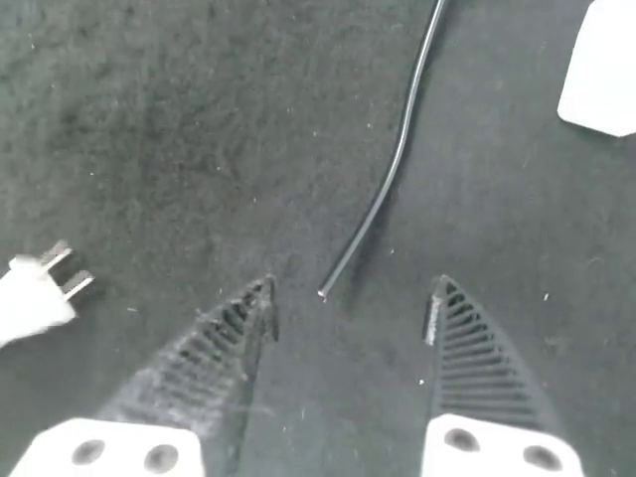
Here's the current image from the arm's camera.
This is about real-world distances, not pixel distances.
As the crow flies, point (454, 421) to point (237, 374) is 0.04 meters.
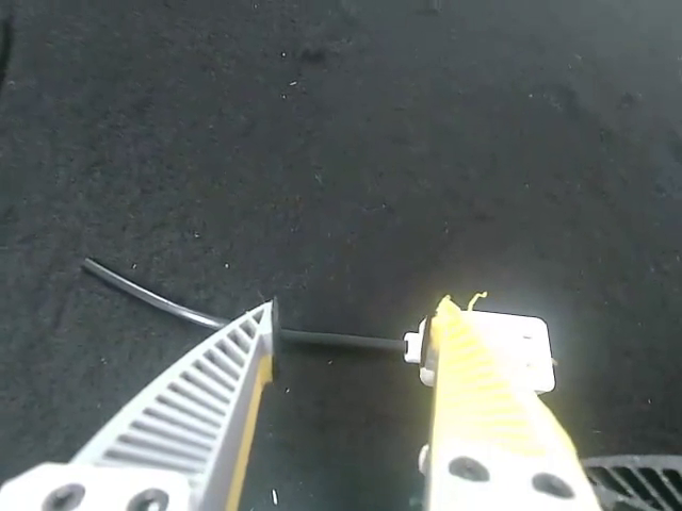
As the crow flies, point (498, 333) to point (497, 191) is 0.09 meters.
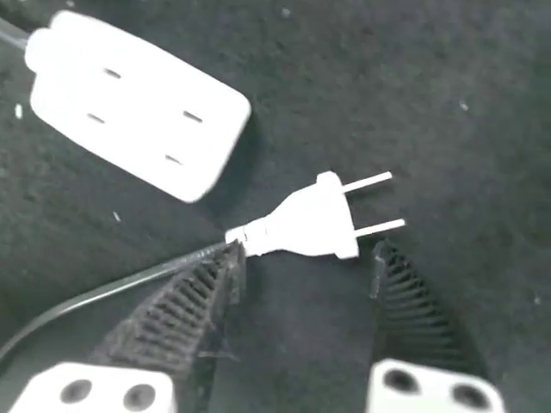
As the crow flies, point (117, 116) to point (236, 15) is 0.04 meters.
